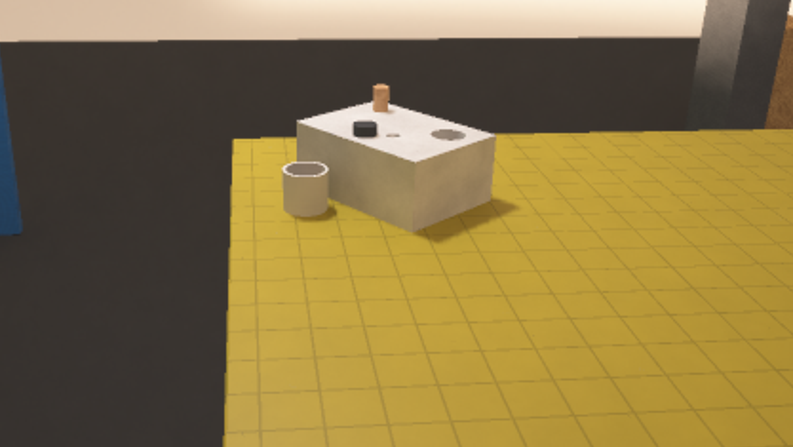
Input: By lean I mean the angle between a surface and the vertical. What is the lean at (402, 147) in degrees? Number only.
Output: 87
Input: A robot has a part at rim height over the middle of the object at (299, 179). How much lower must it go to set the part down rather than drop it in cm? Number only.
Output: 4.4
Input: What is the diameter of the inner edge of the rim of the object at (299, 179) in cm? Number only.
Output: 4.4
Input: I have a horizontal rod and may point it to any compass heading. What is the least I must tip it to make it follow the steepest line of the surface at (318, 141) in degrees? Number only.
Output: 89
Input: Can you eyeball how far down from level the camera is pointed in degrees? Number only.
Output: 24
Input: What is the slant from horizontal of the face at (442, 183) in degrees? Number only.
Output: 90
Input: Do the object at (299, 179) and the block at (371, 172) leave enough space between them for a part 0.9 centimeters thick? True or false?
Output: true
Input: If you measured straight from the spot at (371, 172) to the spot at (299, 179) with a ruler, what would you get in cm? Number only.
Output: 7.8
